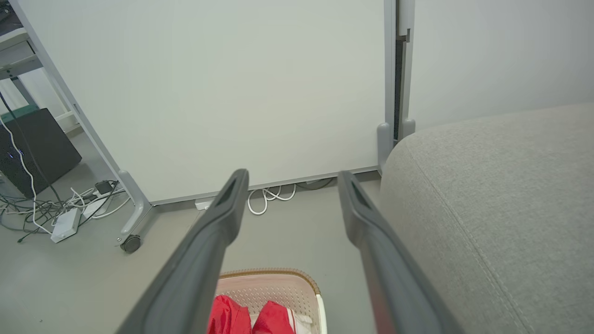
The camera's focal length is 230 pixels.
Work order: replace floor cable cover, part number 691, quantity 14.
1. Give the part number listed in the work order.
691
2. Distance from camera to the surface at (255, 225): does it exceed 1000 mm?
no
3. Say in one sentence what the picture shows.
The picture shows a robot gripper's view of an indoor floor with a basket of red and white fabric, white panels, grey upholstered furniture and some loose cables.
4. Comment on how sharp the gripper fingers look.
Blurry and out of focus
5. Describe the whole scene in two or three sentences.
Two dark gripper fingers point down towards a grey floor, where a light basket holding red and white fabric sits at the bottom of the view. Behind it stand large white panels in metal frames, with a rounded, grey fabric-covered piece of furniture on the right. On the left, a black box-like object sits near a tangle of cables and white electrical parts.
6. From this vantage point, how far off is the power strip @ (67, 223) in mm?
Around 993 mm.
